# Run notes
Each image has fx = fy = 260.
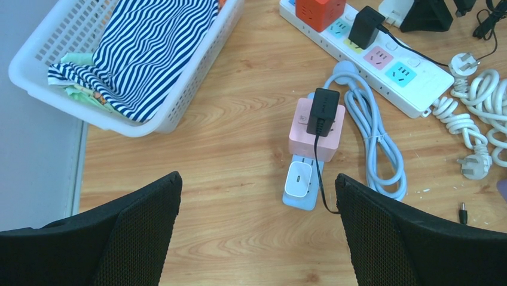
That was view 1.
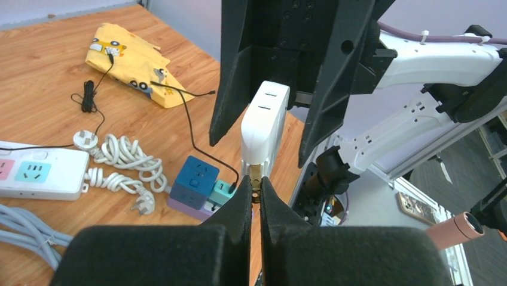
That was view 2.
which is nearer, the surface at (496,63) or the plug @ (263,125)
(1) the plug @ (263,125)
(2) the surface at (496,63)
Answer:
1
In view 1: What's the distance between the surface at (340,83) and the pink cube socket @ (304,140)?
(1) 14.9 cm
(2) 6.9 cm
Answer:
1
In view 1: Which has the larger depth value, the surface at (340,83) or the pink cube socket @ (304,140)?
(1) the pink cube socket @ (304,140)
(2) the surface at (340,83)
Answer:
2
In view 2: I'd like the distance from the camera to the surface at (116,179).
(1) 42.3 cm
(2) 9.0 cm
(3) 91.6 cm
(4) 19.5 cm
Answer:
1
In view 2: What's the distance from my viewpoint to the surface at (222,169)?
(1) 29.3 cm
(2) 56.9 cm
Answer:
2
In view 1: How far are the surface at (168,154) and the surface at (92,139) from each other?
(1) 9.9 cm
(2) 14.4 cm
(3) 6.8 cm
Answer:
2
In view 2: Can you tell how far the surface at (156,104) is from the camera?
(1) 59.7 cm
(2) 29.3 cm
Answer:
1
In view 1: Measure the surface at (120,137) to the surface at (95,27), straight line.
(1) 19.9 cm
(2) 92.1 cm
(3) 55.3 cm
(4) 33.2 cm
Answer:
1
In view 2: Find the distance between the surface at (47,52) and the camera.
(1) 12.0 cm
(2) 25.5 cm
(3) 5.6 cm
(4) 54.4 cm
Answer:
4
